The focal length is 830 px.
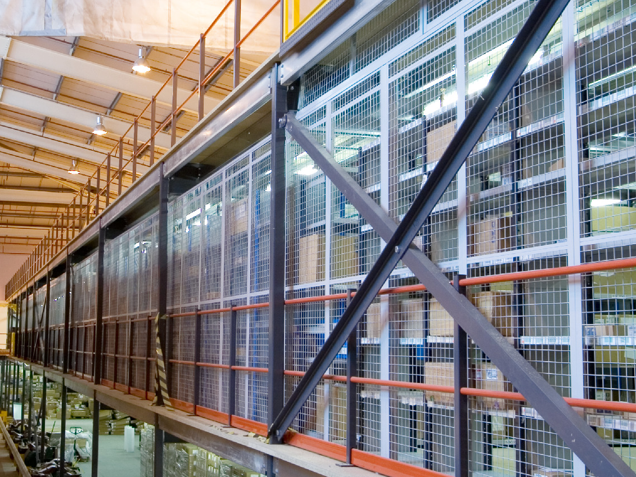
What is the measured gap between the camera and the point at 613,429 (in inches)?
142

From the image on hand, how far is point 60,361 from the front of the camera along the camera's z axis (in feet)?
82.0

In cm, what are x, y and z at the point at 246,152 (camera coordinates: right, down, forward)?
(-75, -91, 877)

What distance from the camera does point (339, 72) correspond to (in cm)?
651

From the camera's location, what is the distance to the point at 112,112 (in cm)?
2596

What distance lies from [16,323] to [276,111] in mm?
42714

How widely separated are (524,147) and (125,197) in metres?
11.7

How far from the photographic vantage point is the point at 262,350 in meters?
7.99

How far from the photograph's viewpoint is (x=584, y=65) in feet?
12.5

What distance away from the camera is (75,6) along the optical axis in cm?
1302

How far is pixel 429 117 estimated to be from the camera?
5136mm

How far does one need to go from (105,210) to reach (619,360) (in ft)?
48.0

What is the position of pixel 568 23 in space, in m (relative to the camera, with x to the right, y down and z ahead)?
(1.19, -1.02, 3.91)

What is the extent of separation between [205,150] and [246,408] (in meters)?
3.32

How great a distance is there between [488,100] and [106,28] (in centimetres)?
1040

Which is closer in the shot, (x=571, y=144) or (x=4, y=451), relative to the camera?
(x=571, y=144)

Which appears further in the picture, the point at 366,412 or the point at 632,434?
the point at 366,412

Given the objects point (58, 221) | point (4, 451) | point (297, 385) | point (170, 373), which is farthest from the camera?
point (58, 221)

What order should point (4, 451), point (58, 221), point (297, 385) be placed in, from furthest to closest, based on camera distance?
point (58, 221), point (4, 451), point (297, 385)

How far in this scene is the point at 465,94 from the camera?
15.4 feet

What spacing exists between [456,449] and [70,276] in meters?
20.5

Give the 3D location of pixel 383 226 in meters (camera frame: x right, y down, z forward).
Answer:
(0.41, -0.07, 5.21)

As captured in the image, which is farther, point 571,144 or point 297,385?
point 297,385
